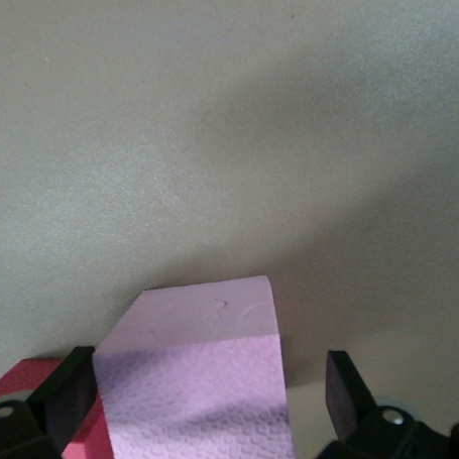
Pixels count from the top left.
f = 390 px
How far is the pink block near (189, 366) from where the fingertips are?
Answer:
Looks like 0.045 metres.
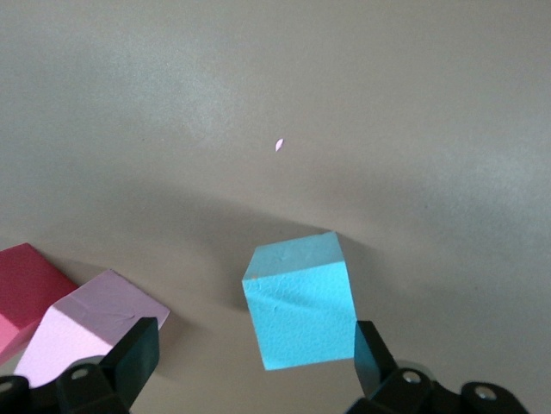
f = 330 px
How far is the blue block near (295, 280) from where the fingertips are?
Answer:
Looks like 0.038 metres.
